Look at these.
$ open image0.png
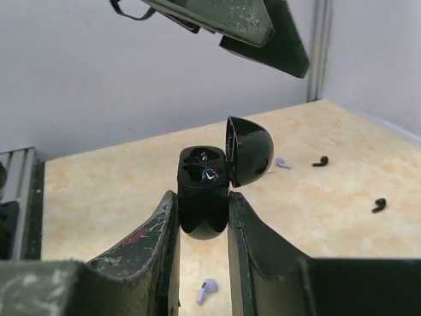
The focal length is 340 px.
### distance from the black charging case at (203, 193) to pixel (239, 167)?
0.018 m

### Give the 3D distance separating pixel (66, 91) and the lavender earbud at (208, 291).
0.531 m

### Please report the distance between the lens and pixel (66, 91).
0.716 m

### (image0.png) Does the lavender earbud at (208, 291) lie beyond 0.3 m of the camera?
yes

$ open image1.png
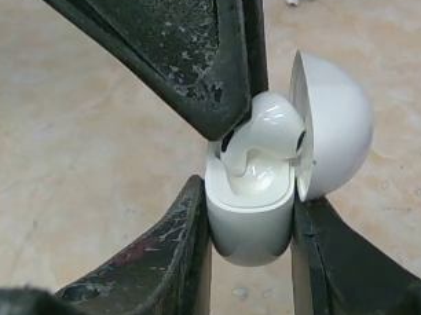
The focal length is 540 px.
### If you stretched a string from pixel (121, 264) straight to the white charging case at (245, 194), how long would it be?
0.035 m

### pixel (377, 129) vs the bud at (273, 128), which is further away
pixel (377, 129)

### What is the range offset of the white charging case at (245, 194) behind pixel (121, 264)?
0.026 m

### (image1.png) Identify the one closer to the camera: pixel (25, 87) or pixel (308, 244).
pixel (308, 244)

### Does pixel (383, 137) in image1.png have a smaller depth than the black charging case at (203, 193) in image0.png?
no

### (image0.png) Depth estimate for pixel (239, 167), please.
0.130 m

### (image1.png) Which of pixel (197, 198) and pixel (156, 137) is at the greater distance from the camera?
pixel (156, 137)

